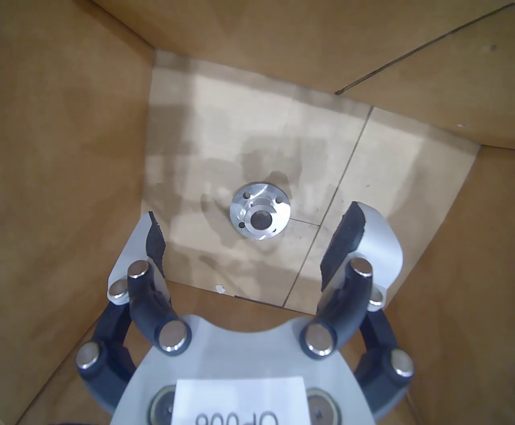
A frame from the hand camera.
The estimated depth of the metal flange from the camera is 0.18 m.
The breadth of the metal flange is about 0.06 m.
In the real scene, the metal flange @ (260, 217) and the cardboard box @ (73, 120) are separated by 0.14 m, point to point.
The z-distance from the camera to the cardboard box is 0.09 m.
